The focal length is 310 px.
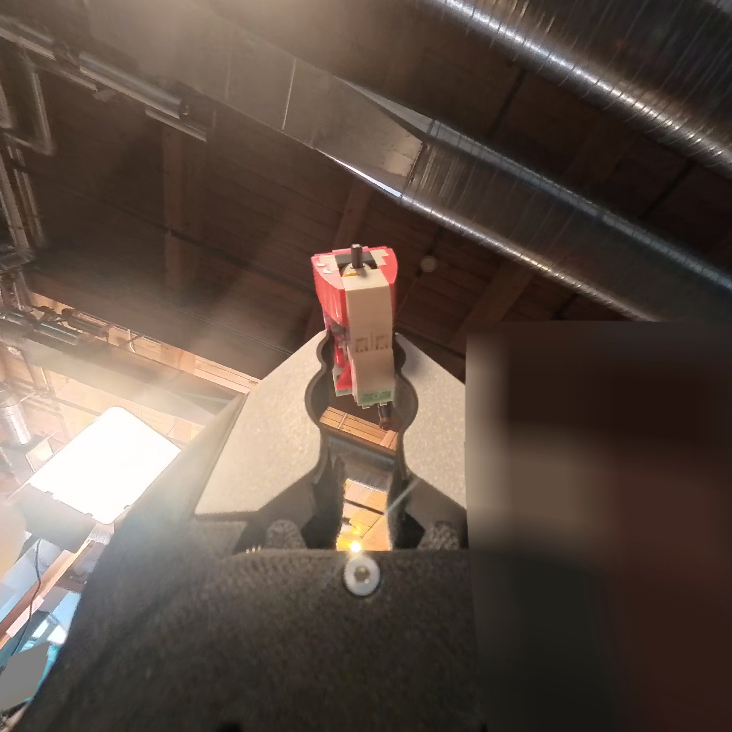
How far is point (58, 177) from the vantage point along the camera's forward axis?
92.88 inches

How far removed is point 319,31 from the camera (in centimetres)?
176.3

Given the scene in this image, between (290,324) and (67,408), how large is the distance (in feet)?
9.875

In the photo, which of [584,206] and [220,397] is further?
[220,397]

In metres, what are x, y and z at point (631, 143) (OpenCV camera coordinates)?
(1.484, -1.241, 1.714)

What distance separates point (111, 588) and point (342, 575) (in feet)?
0.128

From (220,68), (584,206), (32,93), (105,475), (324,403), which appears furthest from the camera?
(32,93)

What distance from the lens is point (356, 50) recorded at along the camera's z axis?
178.6 cm

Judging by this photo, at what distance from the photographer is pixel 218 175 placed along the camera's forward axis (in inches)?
91.78

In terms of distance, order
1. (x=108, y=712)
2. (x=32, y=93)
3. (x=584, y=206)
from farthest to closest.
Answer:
(x=32, y=93) > (x=584, y=206) > (x=108, y=712)

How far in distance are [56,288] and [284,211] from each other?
1.993 m

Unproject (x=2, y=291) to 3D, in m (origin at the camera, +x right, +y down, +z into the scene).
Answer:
(-2.650, -0.541, 2.241)

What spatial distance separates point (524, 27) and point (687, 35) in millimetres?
621

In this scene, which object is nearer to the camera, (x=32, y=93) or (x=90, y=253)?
(x=32, y=93)

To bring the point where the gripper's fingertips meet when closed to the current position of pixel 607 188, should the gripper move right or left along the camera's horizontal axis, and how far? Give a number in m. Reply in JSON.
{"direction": "right", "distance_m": 1.515}

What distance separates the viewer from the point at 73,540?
739mm

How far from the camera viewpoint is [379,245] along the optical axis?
2418mm

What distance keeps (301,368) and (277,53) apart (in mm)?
2015

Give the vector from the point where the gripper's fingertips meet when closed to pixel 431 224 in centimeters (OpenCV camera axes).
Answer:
(48.2, -102.7, 211.4)

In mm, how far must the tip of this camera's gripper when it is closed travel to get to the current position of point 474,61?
2371

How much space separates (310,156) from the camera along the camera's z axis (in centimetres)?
218.2

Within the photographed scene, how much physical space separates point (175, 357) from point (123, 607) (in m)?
3.439

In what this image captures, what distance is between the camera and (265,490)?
67 mm

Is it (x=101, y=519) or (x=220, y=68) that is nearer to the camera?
(x=101, y=519)

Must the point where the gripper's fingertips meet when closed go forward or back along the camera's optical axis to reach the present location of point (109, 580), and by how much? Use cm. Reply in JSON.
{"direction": "back", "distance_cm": 9.9}

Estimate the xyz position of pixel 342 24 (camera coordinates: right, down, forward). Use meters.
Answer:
(-0.132, -1.928, 1.732)

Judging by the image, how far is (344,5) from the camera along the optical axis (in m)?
1.692
